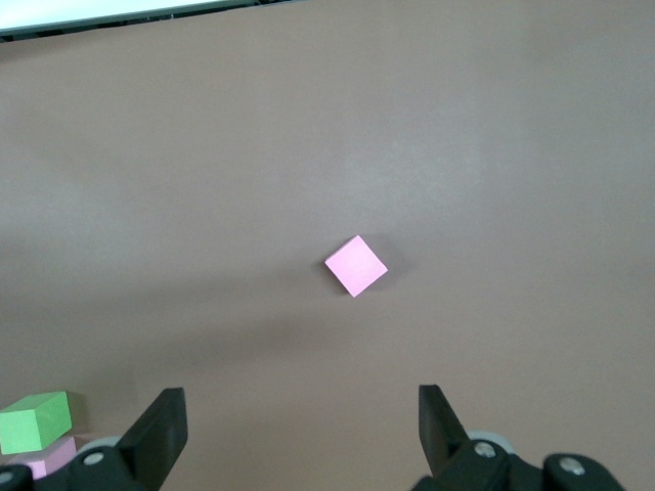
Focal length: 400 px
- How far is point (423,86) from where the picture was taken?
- around 57.7 cm
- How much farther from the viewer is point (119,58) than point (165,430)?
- around 45.3 cm
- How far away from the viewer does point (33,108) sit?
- around 58.9 cm
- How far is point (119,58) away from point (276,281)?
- around 40.6 cm
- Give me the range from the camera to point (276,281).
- around 59.9 cm
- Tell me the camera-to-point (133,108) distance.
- around 58.7 cm
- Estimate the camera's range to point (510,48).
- around 57.0 cm
